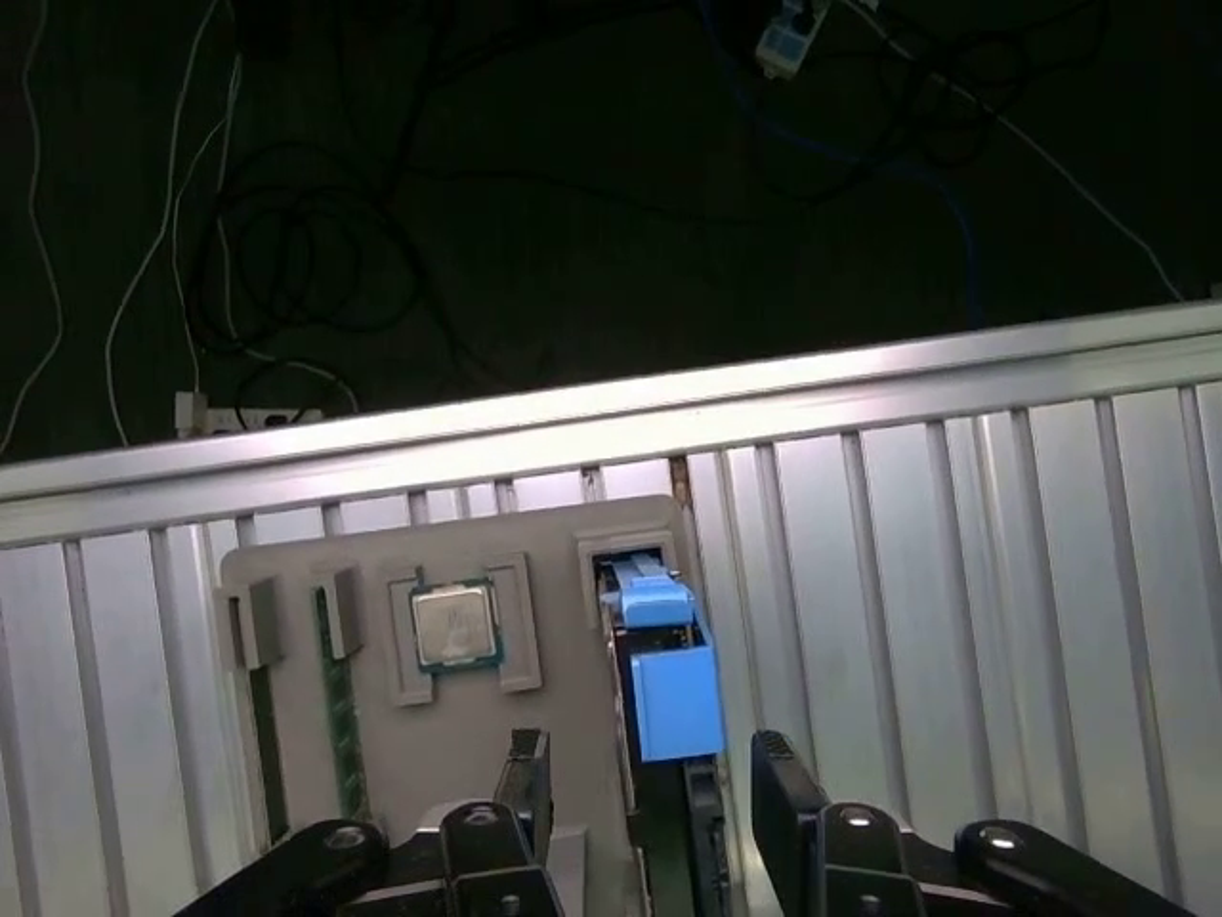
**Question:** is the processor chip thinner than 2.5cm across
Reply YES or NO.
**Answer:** NO

